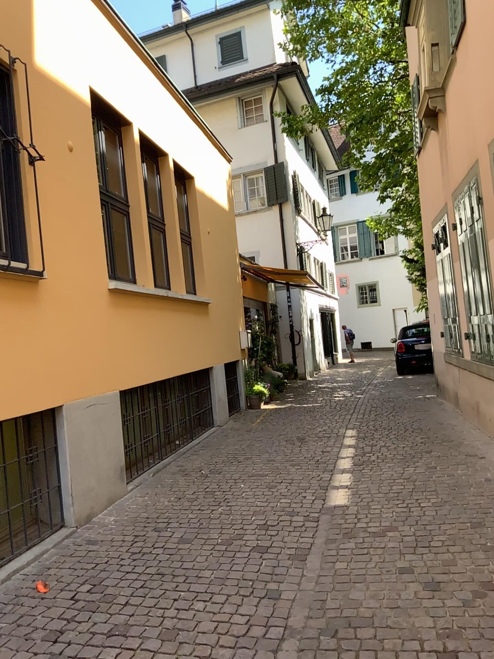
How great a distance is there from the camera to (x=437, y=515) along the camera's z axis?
160 inches

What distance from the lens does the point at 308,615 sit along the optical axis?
114 inches

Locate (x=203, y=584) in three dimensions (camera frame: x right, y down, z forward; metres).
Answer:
(-0.27, 1.56, 3.34)

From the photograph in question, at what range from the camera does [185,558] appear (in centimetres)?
373

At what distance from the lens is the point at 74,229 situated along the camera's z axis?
497 centimetres

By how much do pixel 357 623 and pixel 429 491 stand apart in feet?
6.75

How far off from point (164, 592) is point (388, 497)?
2.14 m

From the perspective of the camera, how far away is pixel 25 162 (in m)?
4.32

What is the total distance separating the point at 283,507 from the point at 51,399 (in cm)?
210

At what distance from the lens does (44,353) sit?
169 inches

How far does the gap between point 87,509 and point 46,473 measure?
1.80ft

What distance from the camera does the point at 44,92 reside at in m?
4.72

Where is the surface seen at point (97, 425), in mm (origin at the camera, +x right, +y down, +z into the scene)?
(-1365, 883, 4980)

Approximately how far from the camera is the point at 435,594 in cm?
294

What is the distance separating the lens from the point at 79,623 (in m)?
2.98

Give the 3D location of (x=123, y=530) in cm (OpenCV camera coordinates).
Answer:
(-98, 160, 433)
